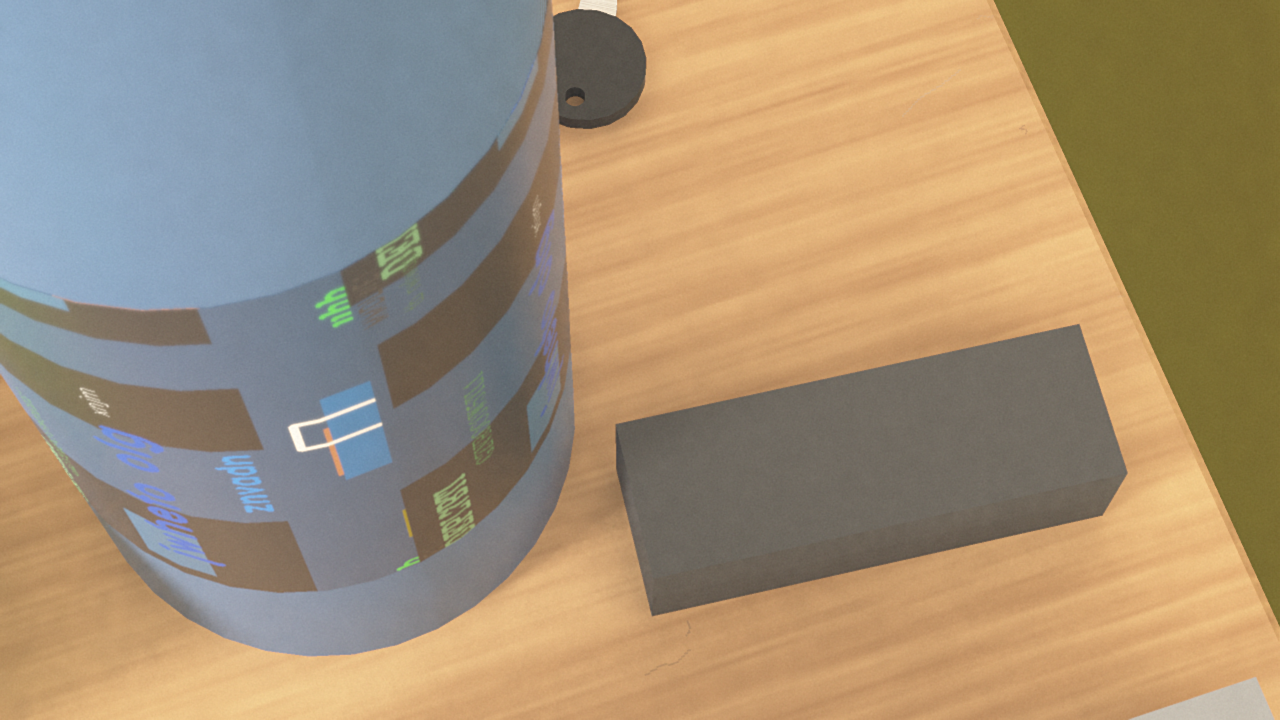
The scene depth at the spot at column 253, row 508 is 339 millimetres.
The distance from the camera to the spot at column 212, row 593 comes out to 388 millimetres.
In camera coordinates, the block at column 867, row 468 has a depth of 405 millimetres.
Of the key at column 596, row 65 and the spot at column 319, row 612, the lower depth value goes to the spot at column 319, row 612.
The spot at column 338, row 411 appears at a camera distance of 311 millimetres.
Comparing the spot at column 572, row 347 with the spot at column 441, row 511, the nearer to the camera is the spot at column 441, row 511.
The distance from the camera to the spot at column 946, row 426 comes out to 408 millimetres.
